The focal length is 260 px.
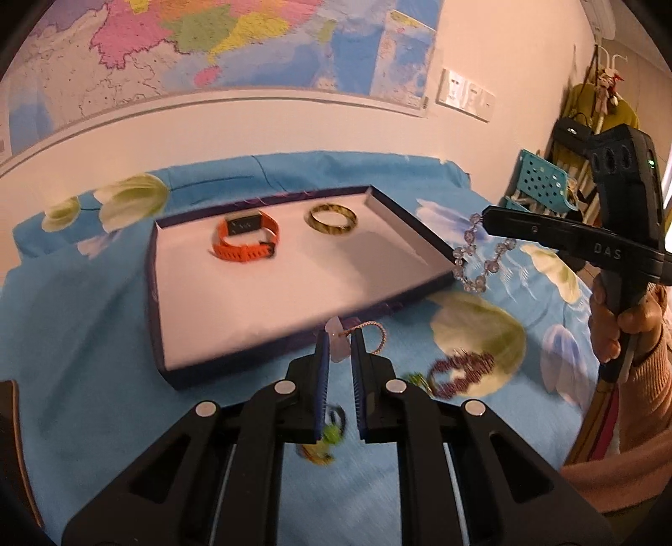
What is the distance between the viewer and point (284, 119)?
347mm

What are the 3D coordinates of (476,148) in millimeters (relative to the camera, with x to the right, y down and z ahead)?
(401, -356, 611)

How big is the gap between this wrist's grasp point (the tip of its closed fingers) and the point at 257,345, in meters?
0.055

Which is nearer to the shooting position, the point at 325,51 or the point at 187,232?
the point at 187,232

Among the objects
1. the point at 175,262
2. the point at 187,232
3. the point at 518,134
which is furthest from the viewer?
the point at 518,134

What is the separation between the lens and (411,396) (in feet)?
0.238

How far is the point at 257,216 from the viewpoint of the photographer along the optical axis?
272mm

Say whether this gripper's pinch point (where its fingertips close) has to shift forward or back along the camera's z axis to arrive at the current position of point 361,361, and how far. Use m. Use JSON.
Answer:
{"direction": "back", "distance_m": 0.036}

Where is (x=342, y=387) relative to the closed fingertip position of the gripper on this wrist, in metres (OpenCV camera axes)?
(0.003, 0.048, 0.040)

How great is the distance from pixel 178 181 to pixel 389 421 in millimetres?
381

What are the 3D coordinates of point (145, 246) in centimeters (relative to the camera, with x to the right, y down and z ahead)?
(-21.5, -2.8, 23.1)

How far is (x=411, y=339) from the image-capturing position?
211 mm

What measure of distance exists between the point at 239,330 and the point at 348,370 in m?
0.090

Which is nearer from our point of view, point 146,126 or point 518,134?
point 146,126

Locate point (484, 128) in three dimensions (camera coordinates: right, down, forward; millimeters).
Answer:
(418, -409, 569)

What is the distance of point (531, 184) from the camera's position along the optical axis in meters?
0.757

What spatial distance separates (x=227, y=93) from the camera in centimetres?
27.5

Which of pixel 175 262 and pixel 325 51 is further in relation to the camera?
pixel 325 51

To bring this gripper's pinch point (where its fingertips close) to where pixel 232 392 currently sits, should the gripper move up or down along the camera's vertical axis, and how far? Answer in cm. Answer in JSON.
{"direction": "down", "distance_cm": 4.7}

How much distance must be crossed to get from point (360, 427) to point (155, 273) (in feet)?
0.694

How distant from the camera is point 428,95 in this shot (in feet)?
1.408

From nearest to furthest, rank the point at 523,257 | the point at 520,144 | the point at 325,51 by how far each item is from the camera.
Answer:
the point at 325,51, the point at 523,257, the point at 520,144

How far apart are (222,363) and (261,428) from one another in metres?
0.100

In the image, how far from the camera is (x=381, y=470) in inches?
5.01

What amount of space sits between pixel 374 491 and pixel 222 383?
0.124 metres

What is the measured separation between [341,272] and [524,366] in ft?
0.712

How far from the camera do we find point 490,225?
0.158 meters
